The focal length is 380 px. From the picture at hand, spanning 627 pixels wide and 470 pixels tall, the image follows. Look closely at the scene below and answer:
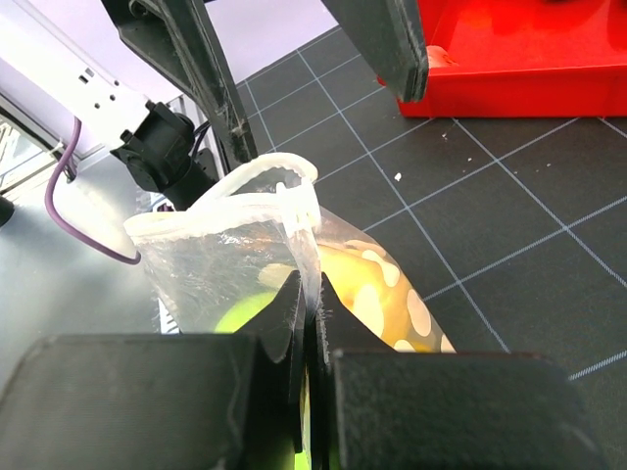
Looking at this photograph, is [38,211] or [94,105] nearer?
[94,105]

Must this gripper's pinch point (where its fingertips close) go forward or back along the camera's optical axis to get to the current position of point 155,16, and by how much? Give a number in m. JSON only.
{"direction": "back", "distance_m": 0.020}

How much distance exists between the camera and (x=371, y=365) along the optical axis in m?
0.033

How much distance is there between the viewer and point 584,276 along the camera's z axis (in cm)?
32.1

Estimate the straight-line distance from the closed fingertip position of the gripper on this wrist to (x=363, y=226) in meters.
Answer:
0.289

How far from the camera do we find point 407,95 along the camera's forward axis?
0.333ft

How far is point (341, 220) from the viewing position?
1.395ft

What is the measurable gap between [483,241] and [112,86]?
1.348 ft

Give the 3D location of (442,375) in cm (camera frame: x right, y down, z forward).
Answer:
(1.1, 1.2, 3.2)

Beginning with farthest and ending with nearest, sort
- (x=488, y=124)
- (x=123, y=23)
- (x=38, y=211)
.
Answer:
(x=38, y=211) → (x=488, y=124) → (x=123, y=23)

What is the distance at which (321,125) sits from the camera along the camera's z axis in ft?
1.805

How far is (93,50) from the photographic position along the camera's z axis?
0.637 meters

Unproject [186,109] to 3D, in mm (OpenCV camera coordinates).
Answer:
(-239, -233, 710)

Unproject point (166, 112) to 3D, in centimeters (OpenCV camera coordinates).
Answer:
(-17.2, -14.1, 44.0)

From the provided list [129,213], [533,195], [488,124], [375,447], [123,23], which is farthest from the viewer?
[129,213]

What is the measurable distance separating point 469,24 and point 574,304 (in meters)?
0.426

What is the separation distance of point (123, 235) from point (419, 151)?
448 mm

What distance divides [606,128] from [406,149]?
0.203m

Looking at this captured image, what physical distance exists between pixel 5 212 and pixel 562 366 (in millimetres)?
926

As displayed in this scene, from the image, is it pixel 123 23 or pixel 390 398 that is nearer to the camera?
pixel 390 398

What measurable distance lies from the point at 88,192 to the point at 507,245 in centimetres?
68.4

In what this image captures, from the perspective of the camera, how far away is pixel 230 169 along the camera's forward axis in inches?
22.34

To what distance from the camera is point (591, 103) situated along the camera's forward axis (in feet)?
1.242

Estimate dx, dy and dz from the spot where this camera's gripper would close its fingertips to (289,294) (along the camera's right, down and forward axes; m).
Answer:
(-0.005, 0.000, -0.035)

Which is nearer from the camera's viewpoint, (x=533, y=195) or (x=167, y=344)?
(x=167, y=344)

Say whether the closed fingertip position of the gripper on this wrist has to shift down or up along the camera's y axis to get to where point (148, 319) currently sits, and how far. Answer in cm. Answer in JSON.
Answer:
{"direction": "down", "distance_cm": 8.7}

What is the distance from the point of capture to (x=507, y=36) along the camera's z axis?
0.504 m
